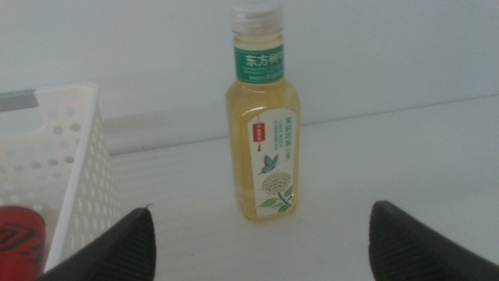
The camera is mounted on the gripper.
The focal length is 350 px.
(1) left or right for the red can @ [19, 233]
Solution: Left.
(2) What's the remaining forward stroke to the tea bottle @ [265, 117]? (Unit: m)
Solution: Approximately 0.174 m.
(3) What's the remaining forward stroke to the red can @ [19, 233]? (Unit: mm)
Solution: Approximately 157 mm.
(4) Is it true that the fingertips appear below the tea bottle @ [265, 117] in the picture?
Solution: Yes.
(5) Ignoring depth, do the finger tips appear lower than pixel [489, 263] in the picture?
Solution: No.
